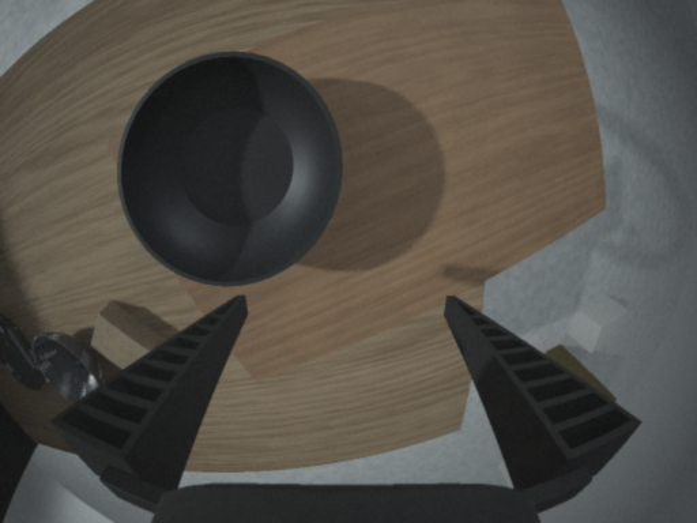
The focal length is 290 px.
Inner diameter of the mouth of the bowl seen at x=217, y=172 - 136 millimetres
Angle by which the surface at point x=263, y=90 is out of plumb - 43°
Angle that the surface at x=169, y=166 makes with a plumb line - 52°
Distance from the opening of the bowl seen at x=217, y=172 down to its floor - 42 millimetres
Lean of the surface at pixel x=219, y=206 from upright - 90°
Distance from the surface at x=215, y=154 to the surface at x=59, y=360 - 322 millimetres
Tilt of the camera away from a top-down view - 24°
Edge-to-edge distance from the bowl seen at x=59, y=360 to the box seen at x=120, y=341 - 14 millimetres
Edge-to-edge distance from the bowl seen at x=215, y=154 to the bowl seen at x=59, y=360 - 169 millimetres
